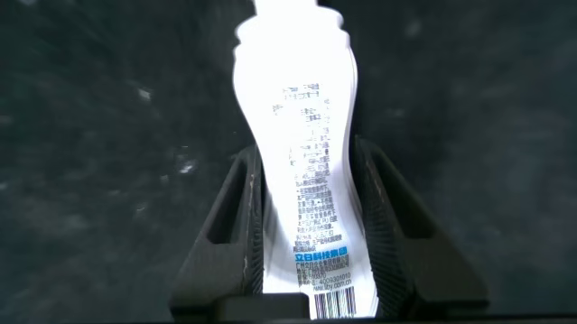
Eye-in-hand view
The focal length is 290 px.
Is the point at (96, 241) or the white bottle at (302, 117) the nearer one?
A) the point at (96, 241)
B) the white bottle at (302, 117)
B) the white bottle at (302, 117)
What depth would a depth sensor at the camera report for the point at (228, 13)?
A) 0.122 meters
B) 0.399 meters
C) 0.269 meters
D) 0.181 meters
A) 0.122 meters
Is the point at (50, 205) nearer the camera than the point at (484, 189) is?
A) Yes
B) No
A) Yes
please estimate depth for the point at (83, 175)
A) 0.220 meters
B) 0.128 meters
B) 0.128 meters
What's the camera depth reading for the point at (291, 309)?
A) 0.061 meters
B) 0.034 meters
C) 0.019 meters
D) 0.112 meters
A) 0.061 meters
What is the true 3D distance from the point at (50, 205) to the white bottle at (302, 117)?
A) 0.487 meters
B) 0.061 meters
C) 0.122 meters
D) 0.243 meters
C) 0.122 meters
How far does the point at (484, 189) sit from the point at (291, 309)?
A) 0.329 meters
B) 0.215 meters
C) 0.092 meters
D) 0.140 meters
D) 0.140 meters
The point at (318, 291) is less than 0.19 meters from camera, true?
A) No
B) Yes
B) Yes
